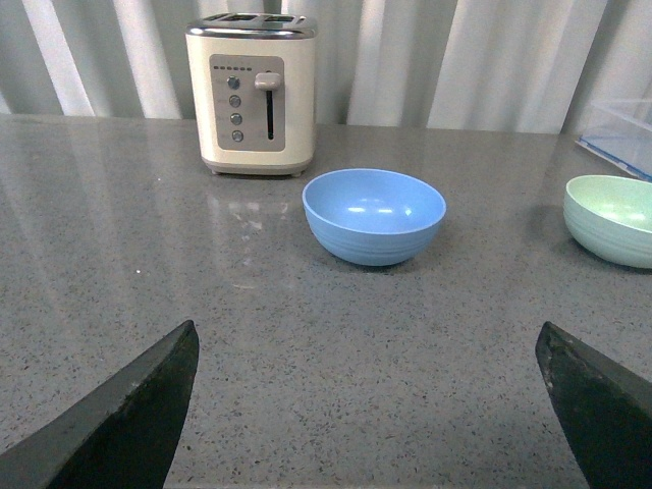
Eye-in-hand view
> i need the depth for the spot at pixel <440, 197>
About 0.389 m.
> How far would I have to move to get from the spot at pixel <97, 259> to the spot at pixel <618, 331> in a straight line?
About 0.456 m.
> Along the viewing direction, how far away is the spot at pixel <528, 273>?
About 0.384 m.
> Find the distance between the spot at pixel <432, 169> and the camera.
About 0.603 m.
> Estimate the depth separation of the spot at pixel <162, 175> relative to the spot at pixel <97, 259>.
About 0.167 m.
